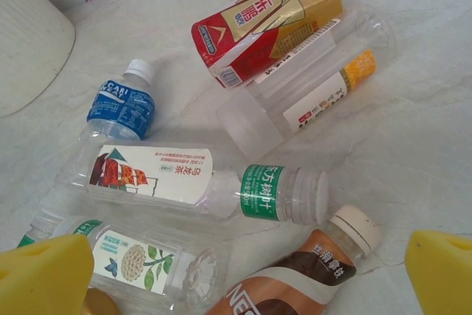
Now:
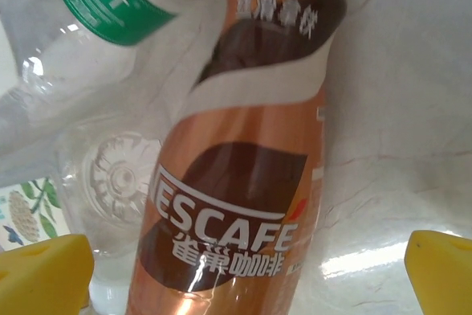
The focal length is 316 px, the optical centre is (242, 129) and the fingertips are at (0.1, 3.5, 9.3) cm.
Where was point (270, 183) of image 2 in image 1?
out of view
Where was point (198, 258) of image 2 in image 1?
out of view
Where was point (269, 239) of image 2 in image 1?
out of view
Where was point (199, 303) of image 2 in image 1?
out of view
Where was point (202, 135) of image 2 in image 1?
[273, 290]
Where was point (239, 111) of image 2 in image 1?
[293, 290]
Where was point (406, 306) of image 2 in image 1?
out of view
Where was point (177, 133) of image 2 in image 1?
[261, 281]
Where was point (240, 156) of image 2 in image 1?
[285, 310]
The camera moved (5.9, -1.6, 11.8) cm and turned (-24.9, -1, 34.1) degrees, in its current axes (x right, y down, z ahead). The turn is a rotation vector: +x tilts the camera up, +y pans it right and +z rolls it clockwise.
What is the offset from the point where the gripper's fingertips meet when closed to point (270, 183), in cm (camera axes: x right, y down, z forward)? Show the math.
In image 1: out of view, so can't triangulate
Depth by eye ~ 8.4 cm
Right of the camera = (x - centre x) * depth / focal length = (270 - 242) * 8.4 / 316 = 0.7 cm
Down from the camera = (y - centre y) * depth / focal length = (183 - 129) * 8.4 / 316 = 1.4 cm
From the fingertips = (right, down, depth) - fingertips = (0.7, 1.4, 8.4) - (0.1, 3.5, 9.3) = (0.6, -2.1, -0.9) cm
Between the fingers? no
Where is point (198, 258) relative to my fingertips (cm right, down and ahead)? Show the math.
In image 1: out of view, so can't triangulate
Depth by eye ~ 8.6 cm
Right of the camera = (x - centre x) * depth / focal length = (198 - 242) * 8.6 / 316 = -1.2 cm
Down from the camera = (y - centre y) * depth / focal length = (258 - 129) * 8.6 / 316 = 3.5 cm
From the fingertips = (right, down, depth) - fingertips = (-1.2, 3.5, 8.6) - (0.1, 3.5, 9.3) = (-1.3, 0.0, -0.7) cm
Between the fingers? yes
